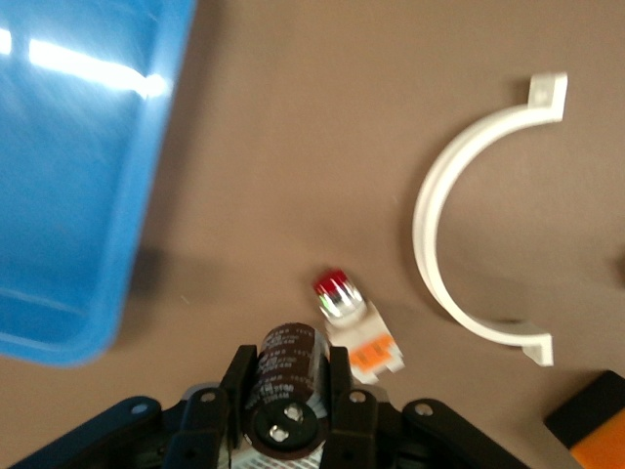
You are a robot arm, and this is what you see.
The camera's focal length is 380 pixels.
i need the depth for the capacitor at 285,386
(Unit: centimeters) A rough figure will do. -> About 13 cm.
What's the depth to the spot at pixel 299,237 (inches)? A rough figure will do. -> It's about 10 in away.
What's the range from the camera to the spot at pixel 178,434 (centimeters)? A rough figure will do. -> 9 cm from the camera.
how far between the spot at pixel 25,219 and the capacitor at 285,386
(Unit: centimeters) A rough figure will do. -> About 22 cm apart.
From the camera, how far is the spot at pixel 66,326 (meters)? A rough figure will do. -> I'd estimate 0.24 m.
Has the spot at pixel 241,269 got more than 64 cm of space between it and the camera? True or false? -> false
